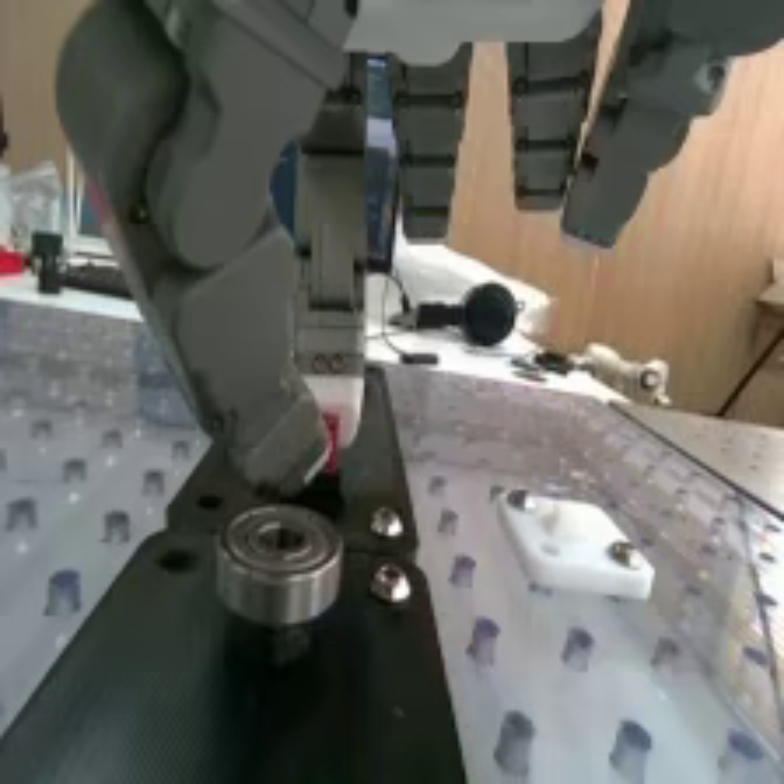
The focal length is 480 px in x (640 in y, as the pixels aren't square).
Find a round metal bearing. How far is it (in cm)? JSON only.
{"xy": [281, 565], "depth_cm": 8.7}
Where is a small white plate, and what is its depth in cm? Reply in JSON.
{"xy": [568, 544], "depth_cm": 15.2}
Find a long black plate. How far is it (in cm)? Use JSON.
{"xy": [358, 708], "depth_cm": 8.2}
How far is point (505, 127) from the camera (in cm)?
246.5
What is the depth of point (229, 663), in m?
0.09
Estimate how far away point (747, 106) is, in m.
2.60
